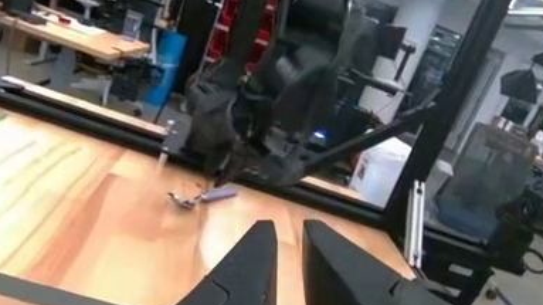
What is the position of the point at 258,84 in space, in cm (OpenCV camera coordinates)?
(-1.5, -7.3, 49.9)

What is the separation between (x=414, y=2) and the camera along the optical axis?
15.594 feet

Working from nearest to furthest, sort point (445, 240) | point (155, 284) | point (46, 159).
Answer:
1. point (155, 284)
2. point (46, 159)
3. point (445, 240)

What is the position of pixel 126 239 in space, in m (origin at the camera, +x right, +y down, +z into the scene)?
(-0.159, 0.095, 0.493)

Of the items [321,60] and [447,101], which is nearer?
[321,60]

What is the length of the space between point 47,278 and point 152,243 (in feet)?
0.439

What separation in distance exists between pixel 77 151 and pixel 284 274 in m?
0.357

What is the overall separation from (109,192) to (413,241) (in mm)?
485

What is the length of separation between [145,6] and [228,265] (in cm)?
343.9

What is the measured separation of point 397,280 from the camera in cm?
7.5

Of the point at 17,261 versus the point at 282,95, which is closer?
the point at 17,261

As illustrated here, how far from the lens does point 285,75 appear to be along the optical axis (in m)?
0.463

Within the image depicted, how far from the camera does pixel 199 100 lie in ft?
1.875

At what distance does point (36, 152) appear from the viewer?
0.610 meters

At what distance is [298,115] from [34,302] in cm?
29.5

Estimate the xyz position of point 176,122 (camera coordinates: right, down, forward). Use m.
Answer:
(-0.188, -0.058, 0.898)

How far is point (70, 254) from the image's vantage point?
430 mm

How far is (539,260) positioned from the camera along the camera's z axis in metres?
0.908

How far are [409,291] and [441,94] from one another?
76.8 cm

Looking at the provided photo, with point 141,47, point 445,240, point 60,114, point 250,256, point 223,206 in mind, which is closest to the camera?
point 250,256

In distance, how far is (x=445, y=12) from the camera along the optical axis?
476.3 centimetres

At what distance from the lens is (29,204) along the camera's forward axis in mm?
484

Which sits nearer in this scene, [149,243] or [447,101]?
[149,243]
